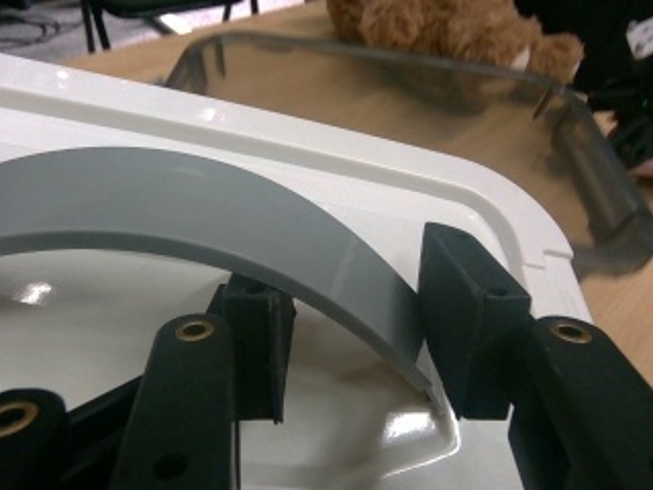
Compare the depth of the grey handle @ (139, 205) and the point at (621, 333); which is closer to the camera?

I'd say the grey handle @ (139, 205).

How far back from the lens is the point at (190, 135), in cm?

I'd say 15.3 cm.

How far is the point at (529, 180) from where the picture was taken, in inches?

Approximately 15.4 in.

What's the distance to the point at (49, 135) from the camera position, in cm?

Estimated at 13.8 cm.

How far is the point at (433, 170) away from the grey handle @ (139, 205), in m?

Close to 0.119 m.

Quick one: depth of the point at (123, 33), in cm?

Depth: 165.5 cm.

